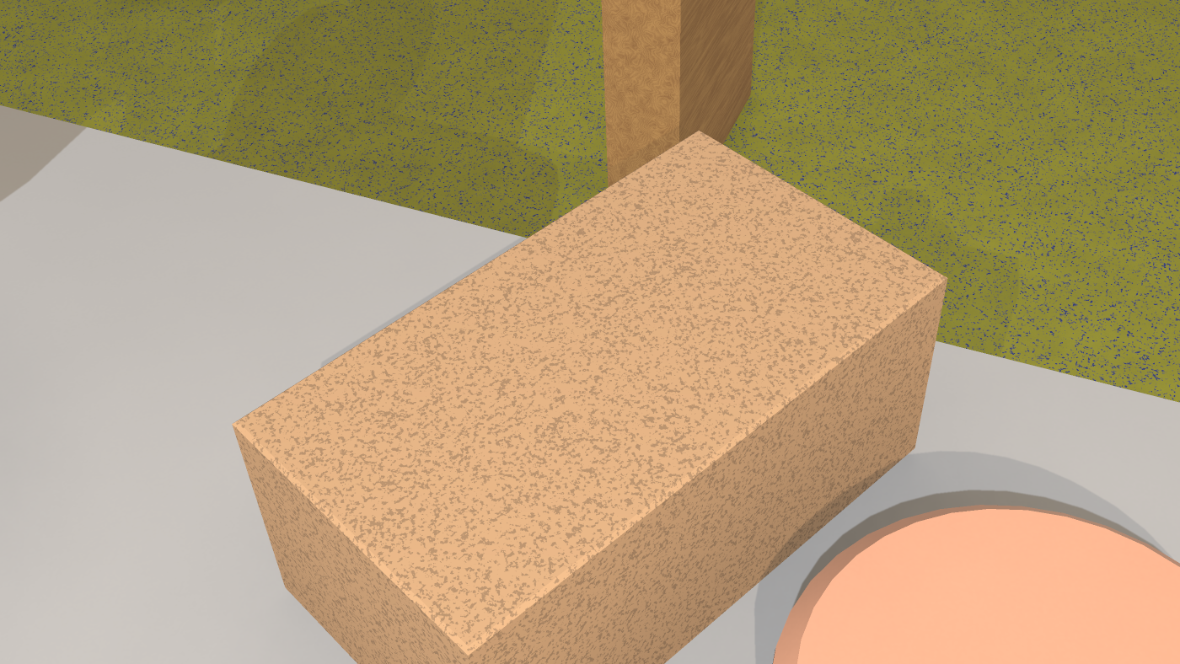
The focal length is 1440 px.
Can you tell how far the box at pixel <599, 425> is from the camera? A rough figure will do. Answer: 249mm.
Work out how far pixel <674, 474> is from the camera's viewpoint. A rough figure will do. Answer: It's 241mm away.
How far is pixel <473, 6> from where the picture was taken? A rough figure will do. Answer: It's roughly 2003mm from the lens.
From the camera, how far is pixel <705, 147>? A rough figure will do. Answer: I'd estimate 302mm.
